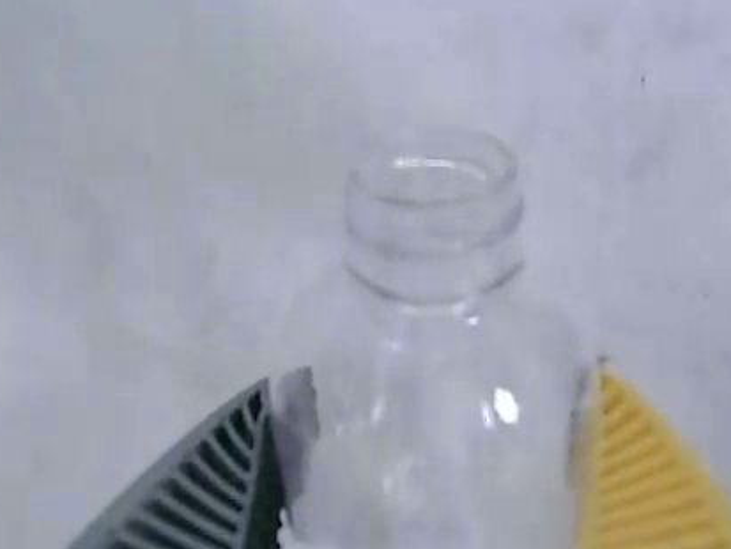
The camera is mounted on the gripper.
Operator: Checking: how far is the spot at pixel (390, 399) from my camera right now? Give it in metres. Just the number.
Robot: 0.148
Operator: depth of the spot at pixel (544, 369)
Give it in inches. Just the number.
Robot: 5.9
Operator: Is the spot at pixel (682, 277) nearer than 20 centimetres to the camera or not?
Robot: Yep
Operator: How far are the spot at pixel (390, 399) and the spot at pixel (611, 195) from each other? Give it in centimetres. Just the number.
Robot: 5.9
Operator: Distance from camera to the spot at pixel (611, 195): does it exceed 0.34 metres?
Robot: Nope
